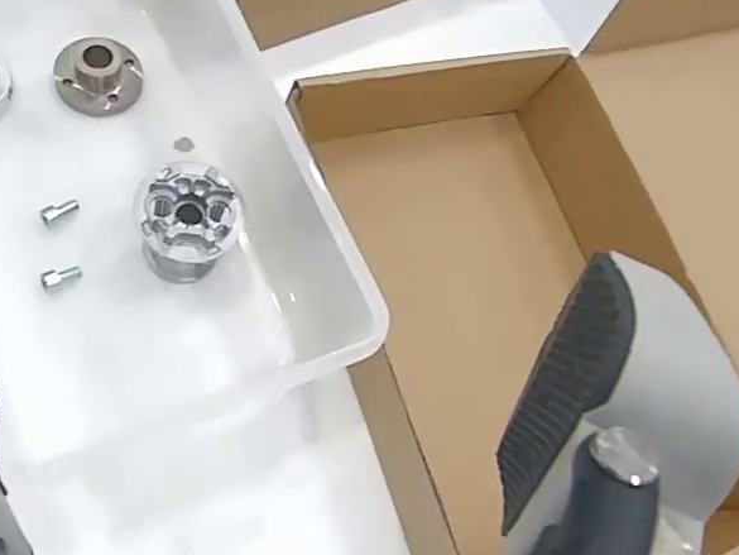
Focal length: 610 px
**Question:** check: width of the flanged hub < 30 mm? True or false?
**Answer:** False

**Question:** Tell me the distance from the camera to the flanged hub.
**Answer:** 372 mm

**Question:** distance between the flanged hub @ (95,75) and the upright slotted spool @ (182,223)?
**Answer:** 127 mm

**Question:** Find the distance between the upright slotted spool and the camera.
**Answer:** 312 mm

